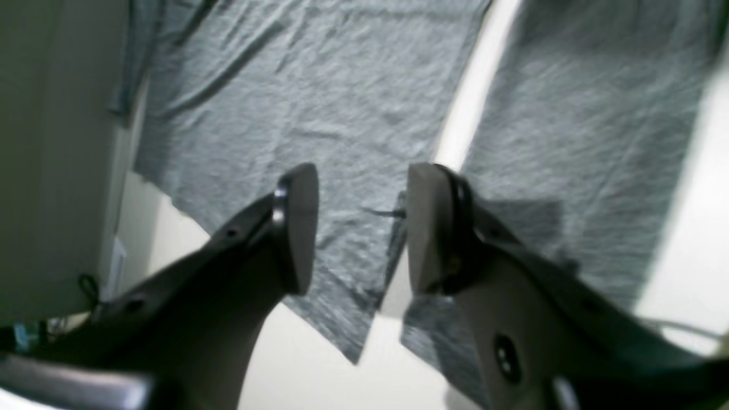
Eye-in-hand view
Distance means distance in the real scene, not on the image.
Euclidean the spot at (540,122)–the spot at (613,280) = 8.3 cm.
the spot at (71,191) camera distance = 57.0 cm.
distance camera to the spot at (626,241) = 13.8 cm.
nearer to lens (the spot at (540,122) / the spot at (638,128)) = The spot at (638,128).
depth reading for the spot at (565,164) = 15.3 cm.
